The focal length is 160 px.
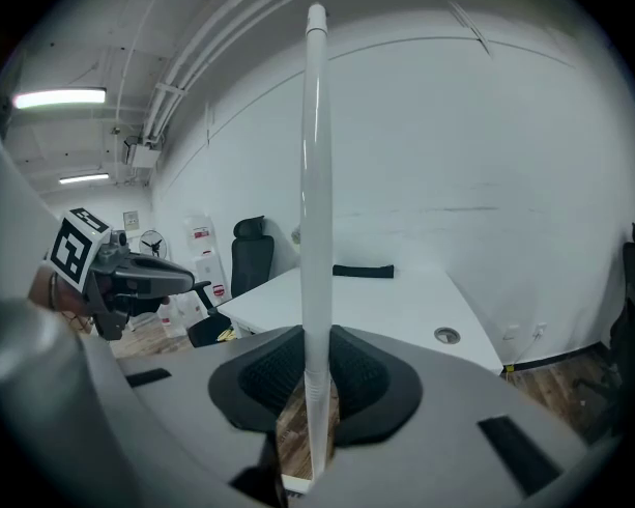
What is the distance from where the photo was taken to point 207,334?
875 mm

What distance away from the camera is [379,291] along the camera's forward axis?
582 millimetres

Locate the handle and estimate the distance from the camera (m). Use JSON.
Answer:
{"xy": [316, 198], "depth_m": 0.092}

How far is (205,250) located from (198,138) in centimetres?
139.0

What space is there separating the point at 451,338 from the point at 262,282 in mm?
1005

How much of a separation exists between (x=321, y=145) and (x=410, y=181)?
2.419 ft

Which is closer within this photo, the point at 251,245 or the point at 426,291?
the point at 426,291

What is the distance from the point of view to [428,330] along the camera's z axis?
324 mm

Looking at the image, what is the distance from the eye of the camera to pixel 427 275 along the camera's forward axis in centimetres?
63.8

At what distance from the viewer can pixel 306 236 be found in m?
0.094

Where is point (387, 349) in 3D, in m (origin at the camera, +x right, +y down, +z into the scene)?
(0.038, 0.052, 0.073)

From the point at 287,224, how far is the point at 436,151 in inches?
36.07

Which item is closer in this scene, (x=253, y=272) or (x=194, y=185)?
(x=253, y=272)

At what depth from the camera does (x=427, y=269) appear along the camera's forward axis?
675 millimetres

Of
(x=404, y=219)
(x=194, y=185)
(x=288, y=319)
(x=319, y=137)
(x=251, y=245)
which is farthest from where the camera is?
(x=194, y=185)

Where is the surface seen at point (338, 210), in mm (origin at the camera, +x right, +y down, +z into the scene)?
(113, -235, 836)

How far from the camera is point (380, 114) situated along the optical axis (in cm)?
60.2

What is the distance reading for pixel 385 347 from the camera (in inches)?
2.95
